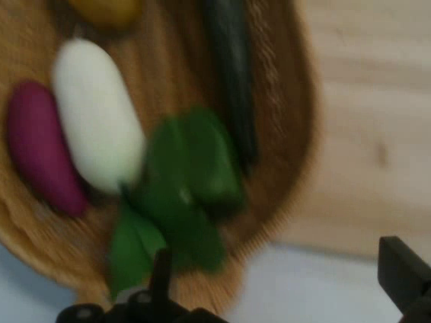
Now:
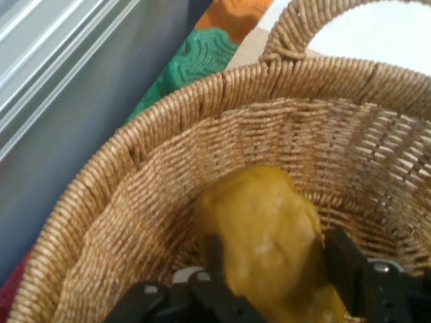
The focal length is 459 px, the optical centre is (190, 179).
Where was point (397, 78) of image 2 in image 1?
out of view
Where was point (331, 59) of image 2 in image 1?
out of view
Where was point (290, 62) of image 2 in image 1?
out of view
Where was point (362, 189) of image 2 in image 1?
out of view
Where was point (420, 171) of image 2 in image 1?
out of view
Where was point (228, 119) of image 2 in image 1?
out of view
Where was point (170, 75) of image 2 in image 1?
out of view
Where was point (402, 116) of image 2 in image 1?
out of view
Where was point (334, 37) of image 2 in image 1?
out of view
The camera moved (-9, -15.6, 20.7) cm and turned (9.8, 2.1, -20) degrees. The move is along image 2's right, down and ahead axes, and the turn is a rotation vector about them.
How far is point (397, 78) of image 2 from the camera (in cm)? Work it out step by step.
Same point in image 1: out of view, so can't triangulate
Depth ≈ 22.7 cm
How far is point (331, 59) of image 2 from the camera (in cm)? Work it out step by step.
Same point in image 1: out of view, so can't triangulate
Depth ≈ 22.6 cm
